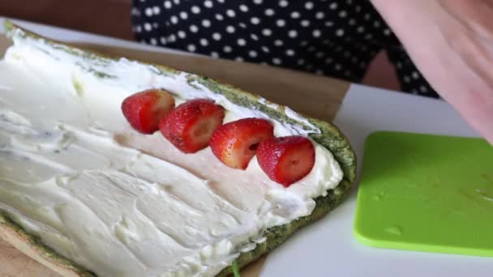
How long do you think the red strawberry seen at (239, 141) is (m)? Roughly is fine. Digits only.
0.04
